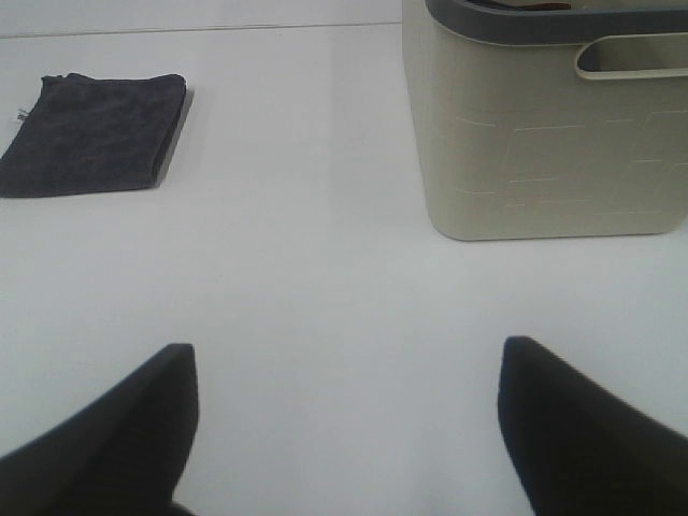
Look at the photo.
Distance of pixel <159, 32> from the lens? Measure in cm. Tell me briefly. Answer: The depth at pixel <159, 32> is 68 cm.
Could you figure out which of pixel <433, 259> and pixel <531, 162> is farther away? Answer in a sentence. Answer: Ranking pixel <433, 259> and pixel <531, 162> by depth, the farther comes out as pixel <433, 259>.
Pixel <625, 166> — depth? Measure in cm. Tell me briefly. Answer: From the lens, pixel <625, 166> is about 36 cm away.
What's the range from the camera to pixel <52, 245>? Measure in cm. Tell me briefly. Answer: Along the camera's viewing axis, pixel <52, 245> is 46 cm out.
Is pixel <131, 46> out past 40 cm from the camera? True or false? Answer: true
